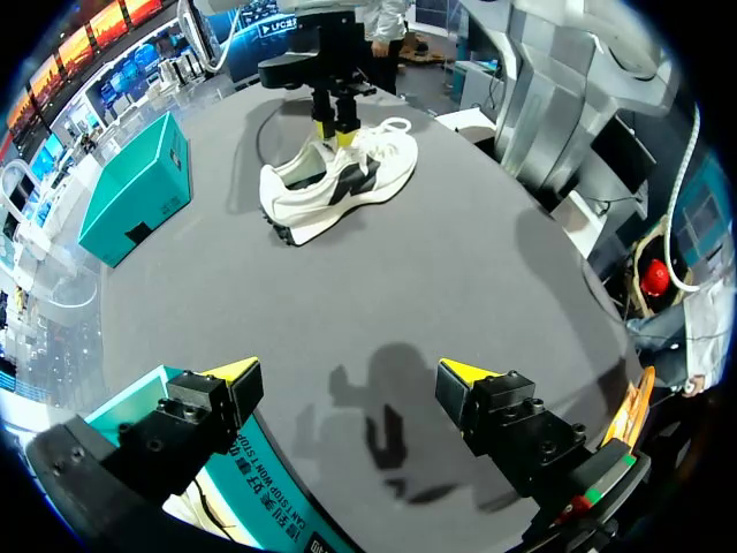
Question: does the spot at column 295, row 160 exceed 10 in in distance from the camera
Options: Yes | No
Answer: Yes

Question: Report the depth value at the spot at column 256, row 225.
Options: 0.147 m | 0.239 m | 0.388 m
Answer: 0.388 m

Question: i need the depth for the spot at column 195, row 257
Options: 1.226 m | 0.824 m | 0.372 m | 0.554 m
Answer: 0.372 m

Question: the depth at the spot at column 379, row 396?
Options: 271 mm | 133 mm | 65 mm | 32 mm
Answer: 271 mm

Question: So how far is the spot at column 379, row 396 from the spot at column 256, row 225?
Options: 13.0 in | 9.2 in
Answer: 13.0 in

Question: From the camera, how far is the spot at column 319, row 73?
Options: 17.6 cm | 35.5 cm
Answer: 17.6 cm

